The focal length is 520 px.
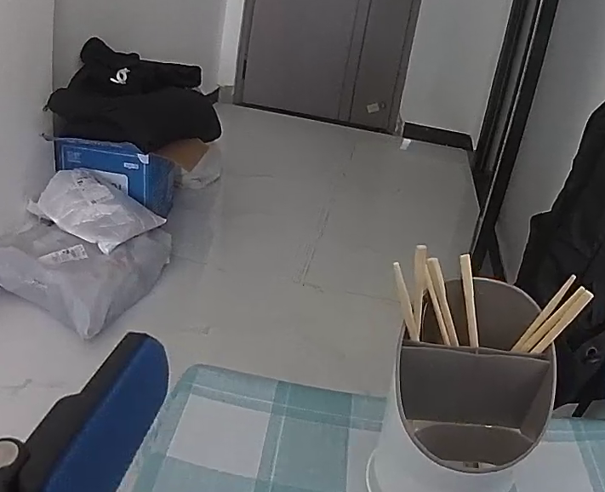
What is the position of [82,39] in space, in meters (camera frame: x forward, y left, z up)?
(1.326, 0.650, 0.564)

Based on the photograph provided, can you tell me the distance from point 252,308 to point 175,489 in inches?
35.00

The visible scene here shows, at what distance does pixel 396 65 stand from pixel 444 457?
2.351 meters

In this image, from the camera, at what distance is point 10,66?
1.021 metres

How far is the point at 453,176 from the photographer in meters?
2.160

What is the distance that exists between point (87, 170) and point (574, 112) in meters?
1.194

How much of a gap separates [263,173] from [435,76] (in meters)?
1.054

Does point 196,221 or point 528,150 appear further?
point 196,221

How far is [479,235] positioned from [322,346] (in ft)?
1.433

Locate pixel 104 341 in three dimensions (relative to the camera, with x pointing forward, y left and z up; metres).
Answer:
(1.071, 0.433, -0.211)

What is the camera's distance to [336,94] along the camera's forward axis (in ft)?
8.357

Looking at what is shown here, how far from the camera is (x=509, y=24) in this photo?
1992 mm

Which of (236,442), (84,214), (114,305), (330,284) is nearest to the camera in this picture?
(236,442)

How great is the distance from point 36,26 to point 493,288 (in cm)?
118.7

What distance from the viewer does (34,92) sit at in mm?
1133

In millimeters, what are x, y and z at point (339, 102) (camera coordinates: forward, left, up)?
(2566, -180, 718)

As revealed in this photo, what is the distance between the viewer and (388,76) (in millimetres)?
2441

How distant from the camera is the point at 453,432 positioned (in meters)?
0.312

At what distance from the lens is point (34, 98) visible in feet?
3.751

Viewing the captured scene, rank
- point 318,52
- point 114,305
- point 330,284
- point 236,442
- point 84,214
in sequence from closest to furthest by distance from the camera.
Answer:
1. point 236,442
2. point 114,305
3. point 84,214
4. point 330,284
5. point 318,52

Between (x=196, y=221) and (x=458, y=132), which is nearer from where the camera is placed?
(x=196, y=221)

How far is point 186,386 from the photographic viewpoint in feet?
1.518

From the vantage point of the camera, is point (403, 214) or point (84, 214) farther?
point (403, 214)
